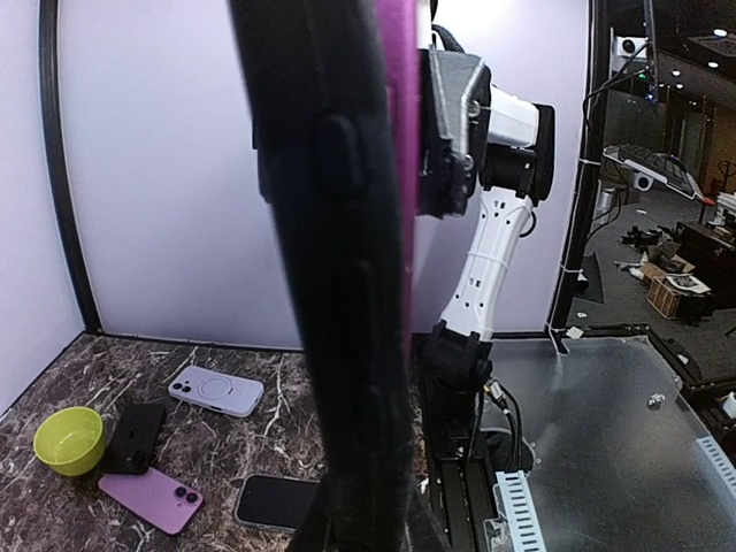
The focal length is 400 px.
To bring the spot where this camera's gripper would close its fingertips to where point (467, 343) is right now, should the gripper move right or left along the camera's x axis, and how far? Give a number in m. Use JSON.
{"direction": "right", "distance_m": 0.132}

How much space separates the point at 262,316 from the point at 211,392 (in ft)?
0.71

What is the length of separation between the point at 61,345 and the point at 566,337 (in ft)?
3.51

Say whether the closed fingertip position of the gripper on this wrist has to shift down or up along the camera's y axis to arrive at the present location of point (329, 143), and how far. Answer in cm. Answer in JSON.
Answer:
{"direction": "up", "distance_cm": 6.8}

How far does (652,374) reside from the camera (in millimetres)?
602

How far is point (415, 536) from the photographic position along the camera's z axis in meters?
0.06

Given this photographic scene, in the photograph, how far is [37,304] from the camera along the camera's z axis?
609 mm

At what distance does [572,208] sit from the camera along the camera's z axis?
63.2cm

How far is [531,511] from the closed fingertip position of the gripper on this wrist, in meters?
0.43

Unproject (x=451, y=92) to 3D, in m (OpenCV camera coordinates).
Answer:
(0.029, -0.058, 0.111)

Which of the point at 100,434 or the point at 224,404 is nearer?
the point at 100,434

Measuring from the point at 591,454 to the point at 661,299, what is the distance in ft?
8.83

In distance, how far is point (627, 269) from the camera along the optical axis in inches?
118.59

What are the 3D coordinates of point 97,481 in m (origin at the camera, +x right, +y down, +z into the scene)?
(-0.350, 0.272, 0.399)

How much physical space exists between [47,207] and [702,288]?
3.62 m

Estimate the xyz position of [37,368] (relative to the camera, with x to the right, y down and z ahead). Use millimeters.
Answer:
(-642, 181, 593)

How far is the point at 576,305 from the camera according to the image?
2436 millimetres

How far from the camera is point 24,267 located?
57.3 cm

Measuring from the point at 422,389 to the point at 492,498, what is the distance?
0.22 meters

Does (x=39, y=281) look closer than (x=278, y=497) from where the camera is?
No

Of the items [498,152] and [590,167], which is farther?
[590,167]

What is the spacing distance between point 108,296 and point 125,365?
0.23m

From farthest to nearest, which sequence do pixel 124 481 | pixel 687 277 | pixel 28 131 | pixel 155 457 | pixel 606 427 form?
pixel 687 277 > pixel 28 131 > pixel 606 427 > pixel 155 457 > pixel 124 481

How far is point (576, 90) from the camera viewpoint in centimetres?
54.4

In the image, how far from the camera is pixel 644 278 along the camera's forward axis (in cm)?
276.1

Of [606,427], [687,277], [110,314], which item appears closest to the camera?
[606,427]

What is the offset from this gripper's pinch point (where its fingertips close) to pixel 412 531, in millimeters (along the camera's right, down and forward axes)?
(8, -6, -29)
